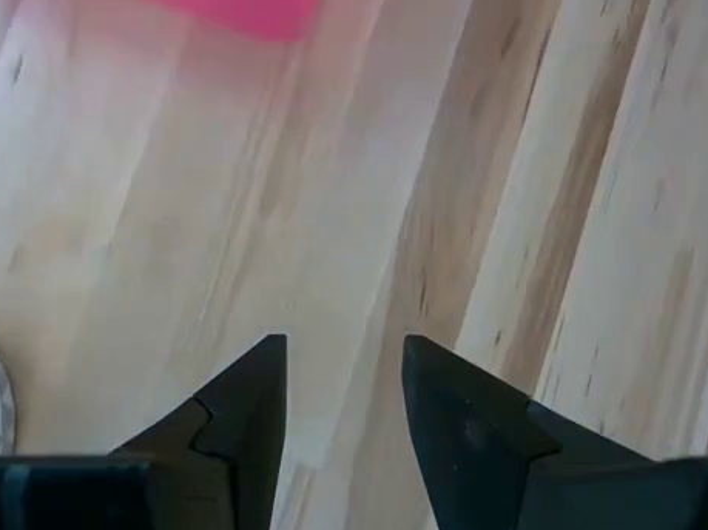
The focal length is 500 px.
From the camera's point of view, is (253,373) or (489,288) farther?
(489,288)

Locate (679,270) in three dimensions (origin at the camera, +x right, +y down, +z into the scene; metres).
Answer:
(0.164, 0.003, 0.267)

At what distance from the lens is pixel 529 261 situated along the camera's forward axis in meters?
0.260

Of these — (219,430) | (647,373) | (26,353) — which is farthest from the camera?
(647,373)

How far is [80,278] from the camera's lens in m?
0.237

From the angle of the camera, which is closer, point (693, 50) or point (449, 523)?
point (449, 523)

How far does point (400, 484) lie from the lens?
243 millimetres

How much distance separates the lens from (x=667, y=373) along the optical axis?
26.1 cm

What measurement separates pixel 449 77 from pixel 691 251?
0.498 ft

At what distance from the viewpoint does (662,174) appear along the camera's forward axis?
0.890 feet

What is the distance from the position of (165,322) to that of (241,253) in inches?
2.00

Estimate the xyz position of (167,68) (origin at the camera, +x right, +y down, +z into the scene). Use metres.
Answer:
(-0.097, -0.102, 0.252)

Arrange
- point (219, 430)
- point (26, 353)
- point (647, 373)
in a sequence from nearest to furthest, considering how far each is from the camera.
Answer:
point (219, 430)
point (26, 353)
point (647, 373)

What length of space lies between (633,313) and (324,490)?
177mm

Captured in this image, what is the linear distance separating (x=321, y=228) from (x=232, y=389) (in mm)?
179

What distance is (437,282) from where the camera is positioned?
0.254 meters

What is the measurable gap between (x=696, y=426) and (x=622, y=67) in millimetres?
186

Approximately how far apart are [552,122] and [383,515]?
0.707 feet

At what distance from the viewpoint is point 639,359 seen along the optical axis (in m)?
0.260

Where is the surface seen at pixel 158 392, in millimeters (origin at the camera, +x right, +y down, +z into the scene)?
(-96, 62, 236)

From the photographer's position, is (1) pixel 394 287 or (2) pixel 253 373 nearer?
(2) pixel 253 373

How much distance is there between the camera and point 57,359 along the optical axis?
0.232 metres

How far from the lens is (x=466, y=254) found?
0.844 feet
